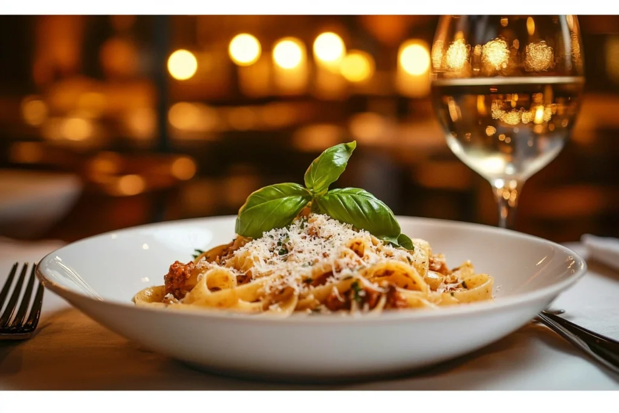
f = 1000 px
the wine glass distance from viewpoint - 22.8 inches.
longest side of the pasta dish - 7.1 inches.
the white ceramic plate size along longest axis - 8.7 inches.
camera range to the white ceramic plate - 15.4 inches.
